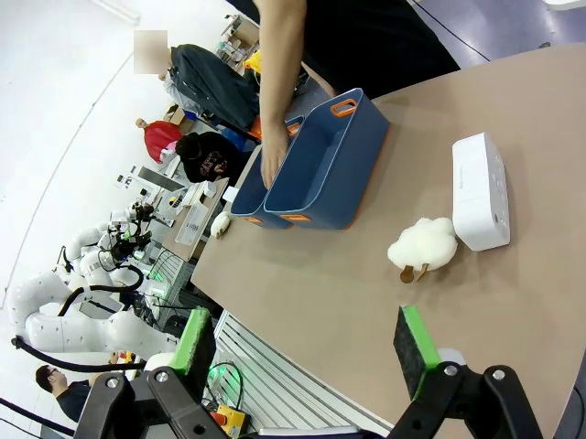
Does pixel [33, 176] appear deeper in the image than pixel [341, 263]?
yes
How far does the camera sit from pixel [451, 374]? Roughly is fine.
about 9 cm
Please determine how far apart pixel [330, 395] and pixel [48, 16] are. Roughly is fine.
about 561 cm
Is pixel [346, 377] nearer to the camera than pixel [24, 356], or the other way round?
pixel [346, 377]
Is pixel [48, 16] or is pixel [330, 395] the farther one from the camera?
pixel [48, 16]
